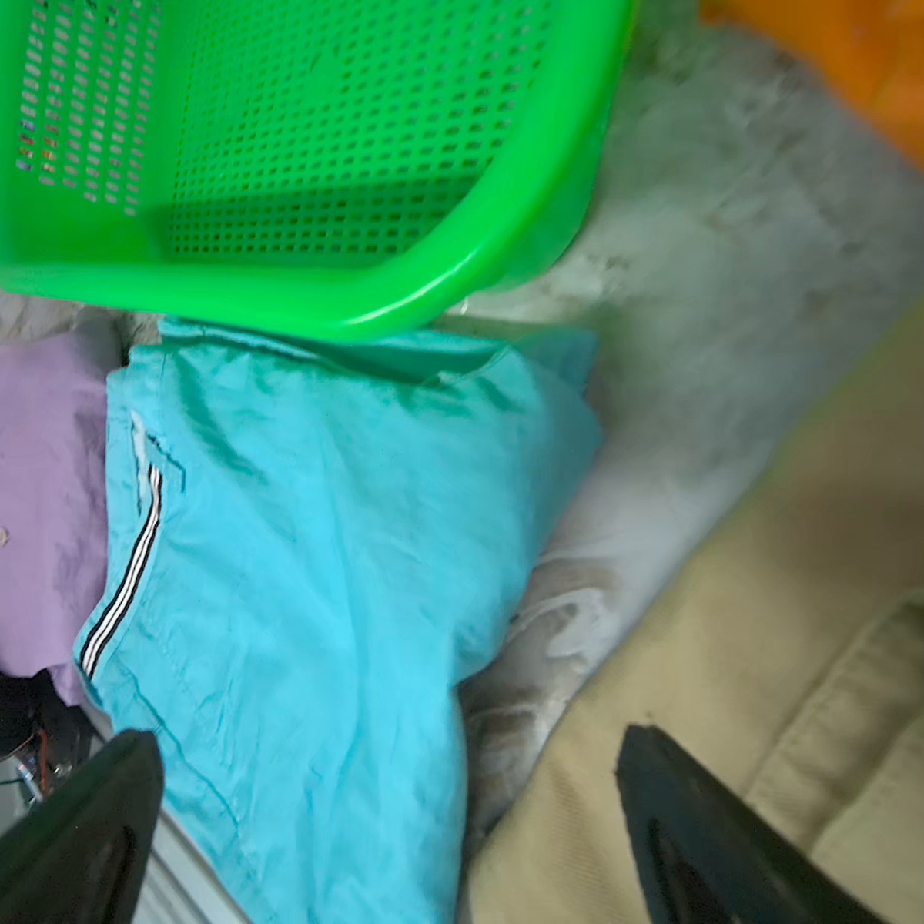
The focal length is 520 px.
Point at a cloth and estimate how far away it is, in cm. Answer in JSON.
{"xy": [27, 406], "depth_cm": 41.2}
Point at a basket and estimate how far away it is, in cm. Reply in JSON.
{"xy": [304, 168], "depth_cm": 27.2}
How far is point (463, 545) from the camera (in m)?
0.17
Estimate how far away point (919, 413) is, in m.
0.12
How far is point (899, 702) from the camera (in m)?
0.12
